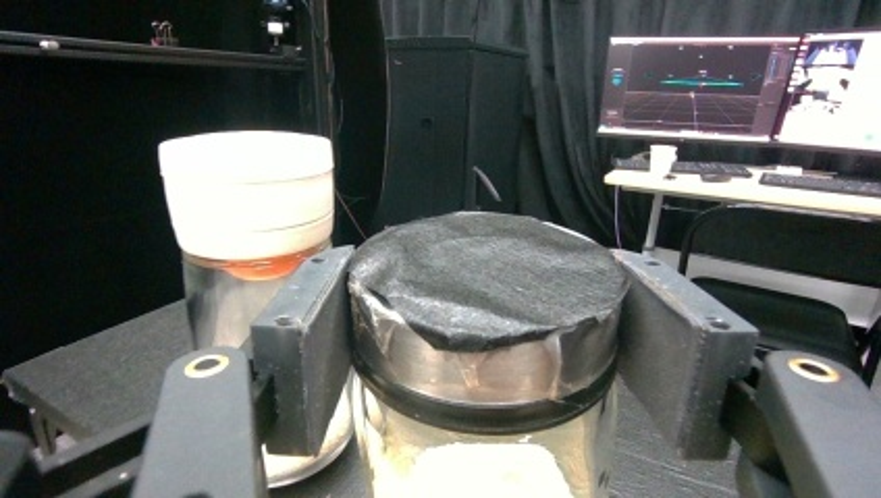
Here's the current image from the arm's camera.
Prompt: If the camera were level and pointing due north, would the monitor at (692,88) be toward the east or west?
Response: east

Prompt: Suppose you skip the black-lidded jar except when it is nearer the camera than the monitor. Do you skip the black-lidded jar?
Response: no

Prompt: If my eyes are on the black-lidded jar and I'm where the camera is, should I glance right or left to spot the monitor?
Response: right

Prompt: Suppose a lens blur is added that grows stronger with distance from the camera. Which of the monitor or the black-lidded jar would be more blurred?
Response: the monitor

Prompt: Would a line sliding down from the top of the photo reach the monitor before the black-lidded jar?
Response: yes

